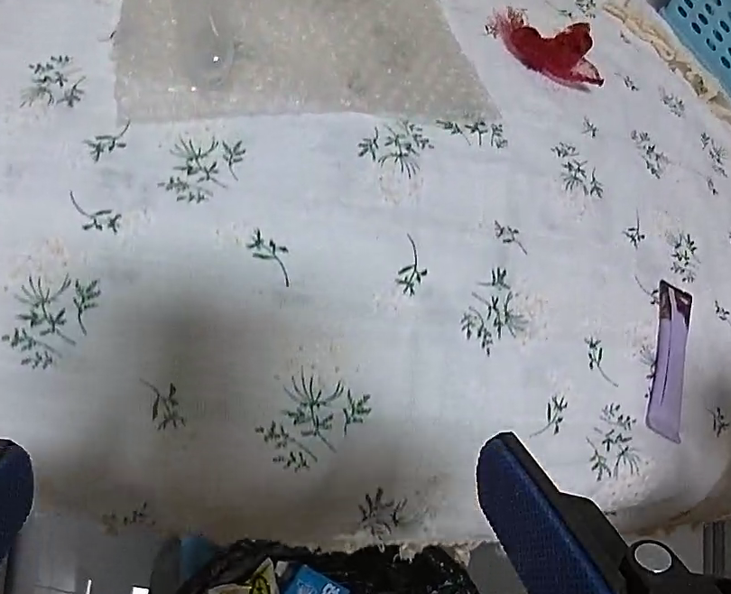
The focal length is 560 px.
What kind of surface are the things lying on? A white cloth with a leafy floral print
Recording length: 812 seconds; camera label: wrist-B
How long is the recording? 812 seconds
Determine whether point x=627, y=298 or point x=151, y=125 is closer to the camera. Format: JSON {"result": "point x=151, y=125"}
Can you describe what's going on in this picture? A white cloth with green sprigs is spread out, with a crumpled red item, a slim purple packet and a sheet of bubble wrap lying on it. Part of a light blue container with holes shows in the top right corner. Dark blue gripper fingers reach in from the bottom, where a black bag holding some packaging is also visible.
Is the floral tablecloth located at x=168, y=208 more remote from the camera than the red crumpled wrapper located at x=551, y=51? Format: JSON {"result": false}
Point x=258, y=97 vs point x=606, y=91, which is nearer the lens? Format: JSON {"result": "point x=258, y=97"}
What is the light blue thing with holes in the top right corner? Basket
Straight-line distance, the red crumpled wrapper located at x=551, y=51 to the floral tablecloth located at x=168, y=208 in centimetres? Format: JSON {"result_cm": 30.4}
